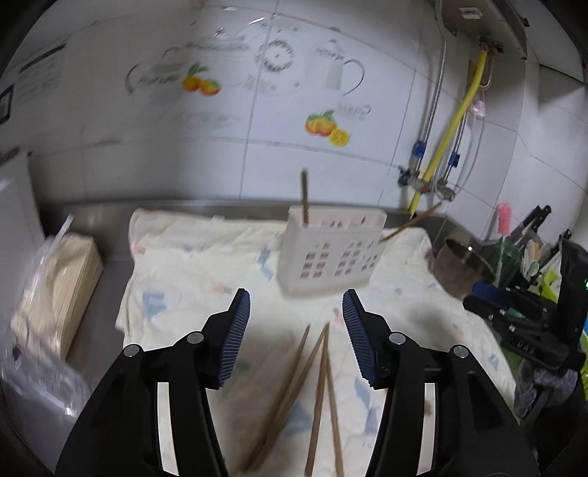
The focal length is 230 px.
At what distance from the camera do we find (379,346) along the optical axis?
0.07 metres

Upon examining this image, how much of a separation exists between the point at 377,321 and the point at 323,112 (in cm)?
39.3

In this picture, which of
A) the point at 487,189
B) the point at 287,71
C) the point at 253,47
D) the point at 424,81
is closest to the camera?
the point at 253,47

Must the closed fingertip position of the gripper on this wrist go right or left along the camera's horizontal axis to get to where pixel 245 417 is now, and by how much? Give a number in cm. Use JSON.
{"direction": "left", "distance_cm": 5.8}

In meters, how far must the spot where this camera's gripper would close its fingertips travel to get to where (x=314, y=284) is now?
0.25

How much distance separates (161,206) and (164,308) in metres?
0.18

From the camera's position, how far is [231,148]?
36.4 centimetres

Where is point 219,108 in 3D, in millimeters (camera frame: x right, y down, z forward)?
(-127, -214, 318)

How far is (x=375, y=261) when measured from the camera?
42.0 centimetres

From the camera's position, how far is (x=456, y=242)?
541mm

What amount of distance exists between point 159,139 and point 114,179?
0.12 metres

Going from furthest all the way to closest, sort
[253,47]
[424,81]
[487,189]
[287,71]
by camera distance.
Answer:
[487,189]
[424,81]
[287,71]
[253,47]

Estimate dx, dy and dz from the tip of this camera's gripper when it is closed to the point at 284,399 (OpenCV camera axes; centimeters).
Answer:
(-1.4, 16.3, 9.3)

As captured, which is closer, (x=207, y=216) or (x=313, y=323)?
(x=313, y=323)

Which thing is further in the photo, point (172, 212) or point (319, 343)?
point (172, 212)

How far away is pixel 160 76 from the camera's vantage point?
0.25 meters

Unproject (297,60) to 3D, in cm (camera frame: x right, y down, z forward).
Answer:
(0.2, -30.6, 30.5)

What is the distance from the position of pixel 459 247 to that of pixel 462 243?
0.06 m

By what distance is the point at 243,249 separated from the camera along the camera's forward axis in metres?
0.42

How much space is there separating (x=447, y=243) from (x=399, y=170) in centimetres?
24.4

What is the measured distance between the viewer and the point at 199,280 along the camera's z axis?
1.176 feet

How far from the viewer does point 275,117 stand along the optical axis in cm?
35.7

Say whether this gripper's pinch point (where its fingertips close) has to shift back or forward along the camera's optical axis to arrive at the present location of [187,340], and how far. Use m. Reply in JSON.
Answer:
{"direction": "back", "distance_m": 0.060}

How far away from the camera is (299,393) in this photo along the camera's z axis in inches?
9.26

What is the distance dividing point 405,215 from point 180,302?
1.838 ft

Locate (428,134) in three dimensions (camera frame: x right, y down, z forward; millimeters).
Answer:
(305, -238, 420)

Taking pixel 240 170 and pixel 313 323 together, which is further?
pixel 240 170
